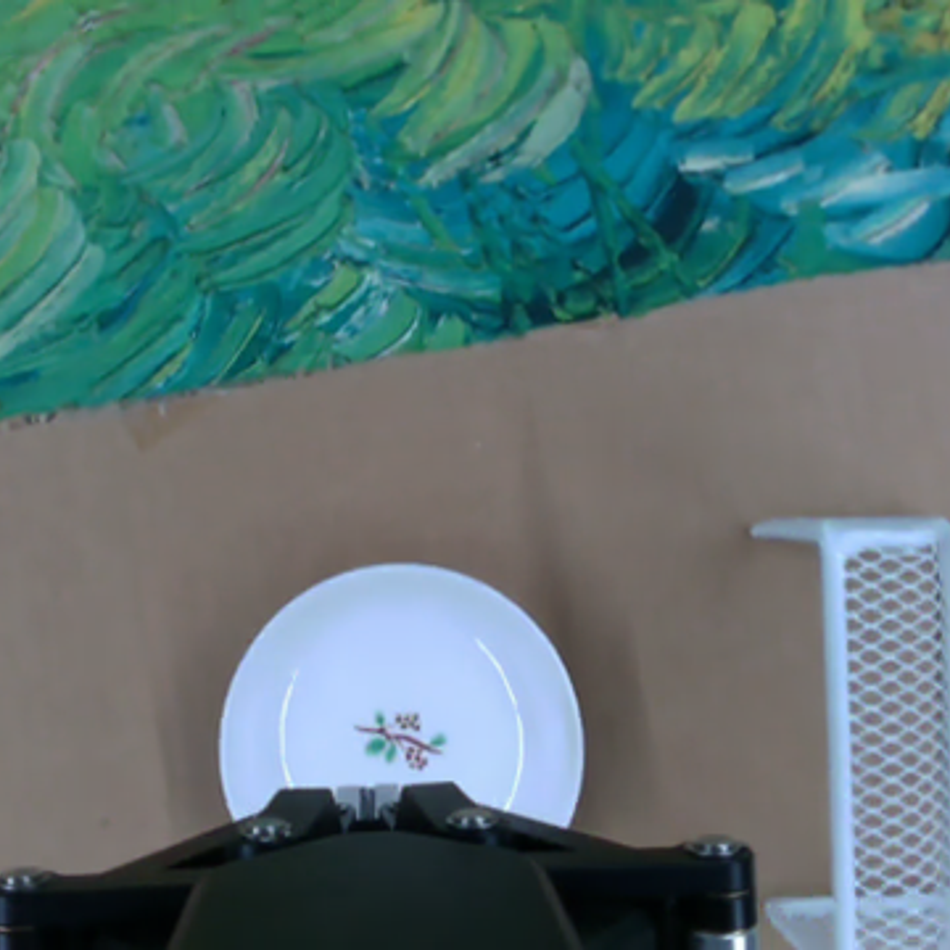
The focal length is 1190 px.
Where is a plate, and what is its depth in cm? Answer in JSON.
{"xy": [402, 692], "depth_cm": 34.7}
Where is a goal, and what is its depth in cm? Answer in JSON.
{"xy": [872, 713], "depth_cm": 35.1}
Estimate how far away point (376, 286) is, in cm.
36.5
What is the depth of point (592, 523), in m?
0.36
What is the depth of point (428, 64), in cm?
36.5
